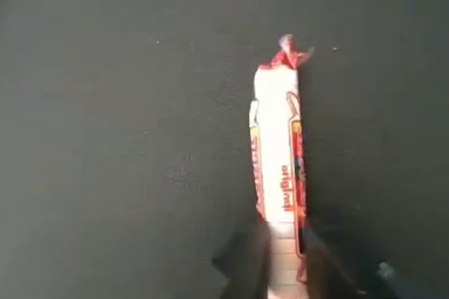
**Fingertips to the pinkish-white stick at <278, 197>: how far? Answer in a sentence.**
The separation between the fingertips and the pinkish-white stick at <278, 197> measures 1.8 cm.

